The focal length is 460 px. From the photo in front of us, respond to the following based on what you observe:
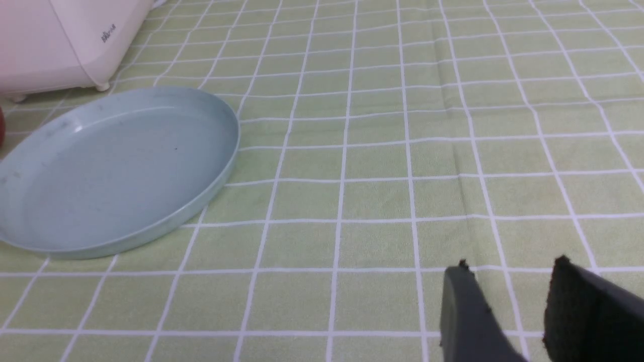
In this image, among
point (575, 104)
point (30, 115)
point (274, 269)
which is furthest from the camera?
point (30, 115)

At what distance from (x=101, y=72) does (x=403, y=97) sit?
0.284m

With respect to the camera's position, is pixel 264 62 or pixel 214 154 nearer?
pixel 214 154

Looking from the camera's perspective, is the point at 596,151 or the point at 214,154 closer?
the point at 596,151

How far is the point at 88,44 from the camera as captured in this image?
1.341 ft

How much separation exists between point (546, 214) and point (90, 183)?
0.325 meters

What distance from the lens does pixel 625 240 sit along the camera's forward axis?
0.821 feet

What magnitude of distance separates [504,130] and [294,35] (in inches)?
10.61

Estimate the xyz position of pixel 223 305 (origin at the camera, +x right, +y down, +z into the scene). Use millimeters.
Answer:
(-61, 66, 259)

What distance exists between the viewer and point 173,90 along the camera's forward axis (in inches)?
16.17

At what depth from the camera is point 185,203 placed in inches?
12.71

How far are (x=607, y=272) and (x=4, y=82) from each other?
49.2 cm

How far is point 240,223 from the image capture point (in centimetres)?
30.4

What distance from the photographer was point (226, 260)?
0.283 m

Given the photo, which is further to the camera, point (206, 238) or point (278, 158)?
point (278, 158)

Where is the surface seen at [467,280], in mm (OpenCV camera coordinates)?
(30, 20, 101)

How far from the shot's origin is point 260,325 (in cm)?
24.7

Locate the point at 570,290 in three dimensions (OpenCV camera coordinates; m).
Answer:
(0.050, 0.021, 0.095)

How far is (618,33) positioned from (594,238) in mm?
251

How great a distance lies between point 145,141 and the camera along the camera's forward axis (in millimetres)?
386

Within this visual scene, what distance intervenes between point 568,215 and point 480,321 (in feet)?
0.698

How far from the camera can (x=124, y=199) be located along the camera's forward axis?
33.6 cm

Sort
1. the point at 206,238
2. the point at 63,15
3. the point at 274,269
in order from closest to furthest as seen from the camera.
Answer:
the point at 274,269 → the point at 206,238 → the point at 63,15
